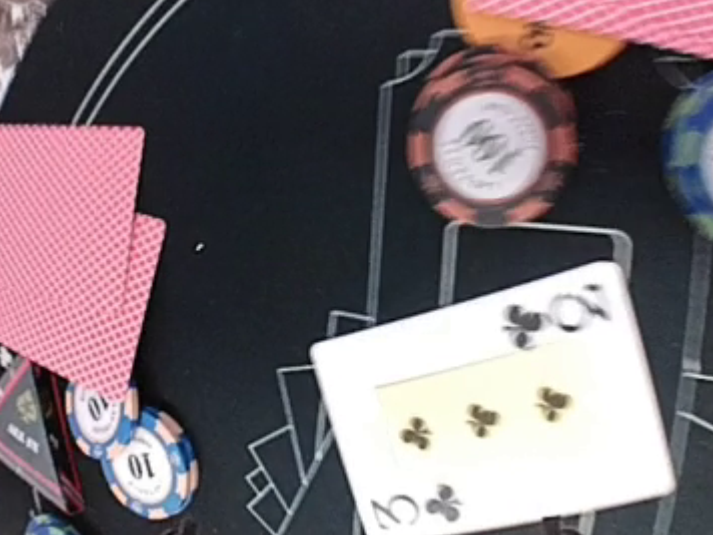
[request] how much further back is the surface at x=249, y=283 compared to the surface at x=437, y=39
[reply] Approximately 3.0 cm.
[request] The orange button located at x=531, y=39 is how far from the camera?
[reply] That's 16.3 cm.
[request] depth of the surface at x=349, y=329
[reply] Somewhere near 19.3 cm.
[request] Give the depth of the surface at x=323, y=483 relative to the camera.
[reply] Somewhere near 20.0 cm.
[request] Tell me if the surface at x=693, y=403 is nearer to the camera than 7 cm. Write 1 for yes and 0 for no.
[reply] 0
